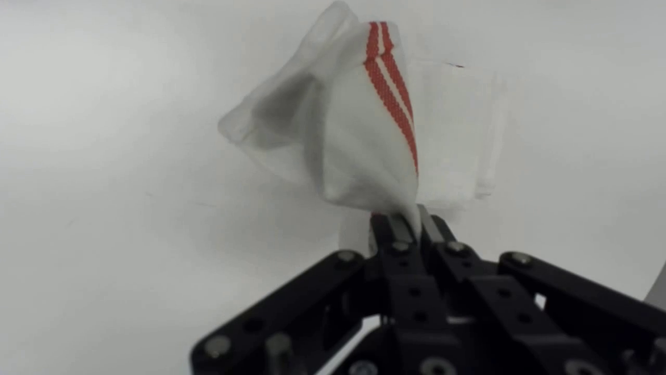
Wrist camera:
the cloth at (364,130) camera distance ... 0.16 m.
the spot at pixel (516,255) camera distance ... 0.13 m.
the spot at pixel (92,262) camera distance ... 0.36 m.
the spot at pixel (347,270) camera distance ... 0.11 m.
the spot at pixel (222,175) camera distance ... 0.37 m.
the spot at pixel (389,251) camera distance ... 0.13 m.
